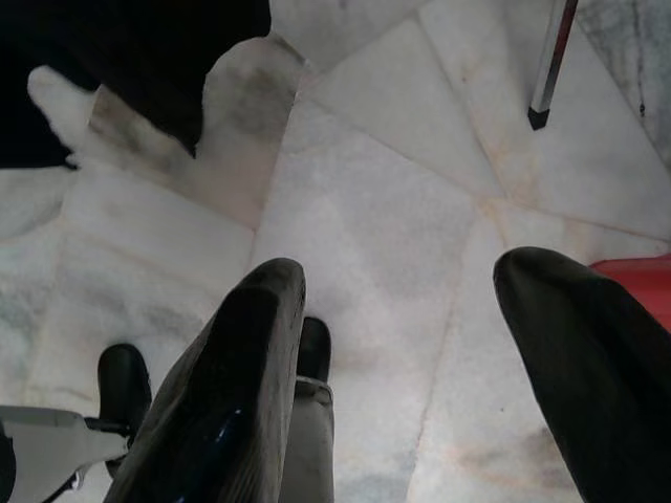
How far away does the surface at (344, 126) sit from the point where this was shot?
about 25.0 inches
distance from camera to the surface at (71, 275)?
about 24.4 inches
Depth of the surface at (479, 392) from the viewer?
about 24.6 inches
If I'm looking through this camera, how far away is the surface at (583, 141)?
about 25.0 inches
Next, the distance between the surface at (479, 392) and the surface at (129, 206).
about 23.1 inches
